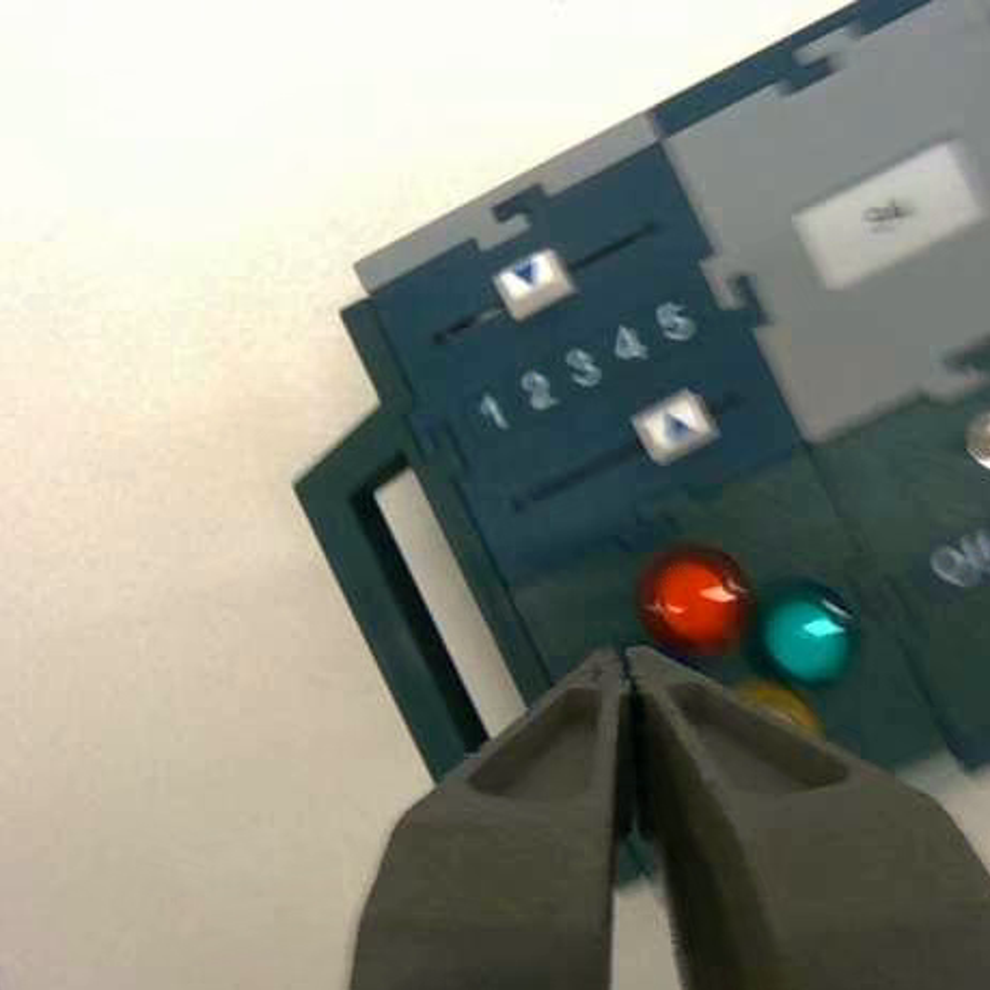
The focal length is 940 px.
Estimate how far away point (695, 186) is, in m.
0.272
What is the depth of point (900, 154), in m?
0.266
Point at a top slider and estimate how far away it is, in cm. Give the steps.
Pixel: (533, 283)
Edge pixels: (501, 299), (563, 268)
Apparent size = √((563 - 501)² + (299 - 268)²) = 69 px
Real size ≈ 2.0 cm
Distance = focal length × real size / apparent size = 940 × 2.0 / 69 = 27.2 cm
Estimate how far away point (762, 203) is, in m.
0.270
